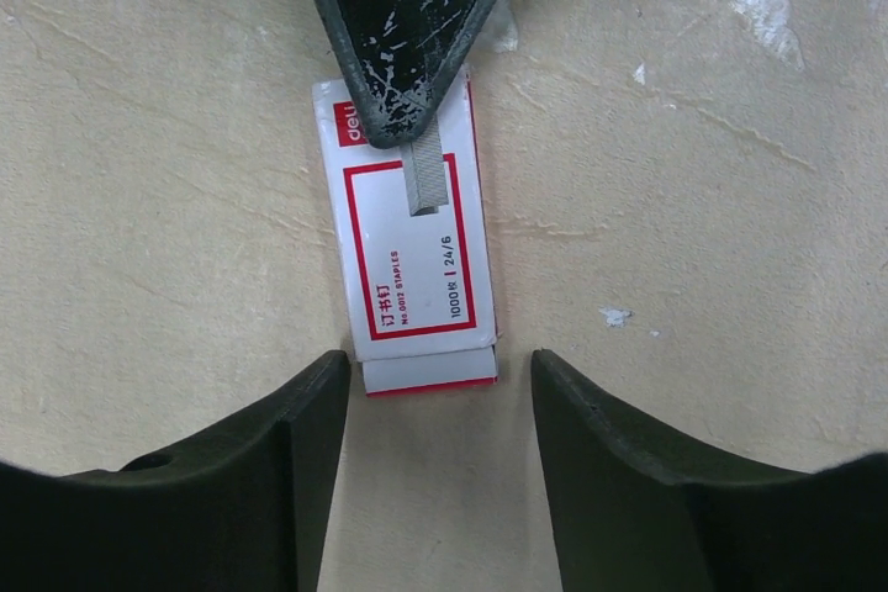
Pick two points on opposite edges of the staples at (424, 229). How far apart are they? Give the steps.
Real size: about 3.7 cm
Edges: (337, 239), (484, 223)
Apparent size = sqrt((484 - 337)^2 + (239 - 223)^2) = 148 px
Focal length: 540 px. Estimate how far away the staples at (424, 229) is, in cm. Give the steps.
Distance from the camera = focal length * real size / apparent size = 540 * 3.7 / 148 = 13.5 cm
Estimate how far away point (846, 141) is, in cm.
14.0
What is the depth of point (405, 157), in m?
0.128
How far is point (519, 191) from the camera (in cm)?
14.4
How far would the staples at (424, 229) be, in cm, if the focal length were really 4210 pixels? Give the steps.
Distance from the camera = focal length * real size / apparent size = 4210 * 3.7 / 148 = 105.2 cm
